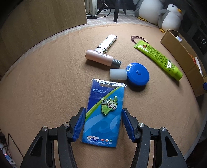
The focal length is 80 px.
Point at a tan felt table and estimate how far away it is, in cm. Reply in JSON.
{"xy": [39, 90], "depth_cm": 13.4}
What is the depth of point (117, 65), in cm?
14.3
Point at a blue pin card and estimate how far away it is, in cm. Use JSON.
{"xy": [103, 116], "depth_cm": 11.4}
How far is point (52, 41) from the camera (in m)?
0.19
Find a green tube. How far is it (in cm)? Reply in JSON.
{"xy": [159, 58], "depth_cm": 15.7}
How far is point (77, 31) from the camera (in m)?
0.20
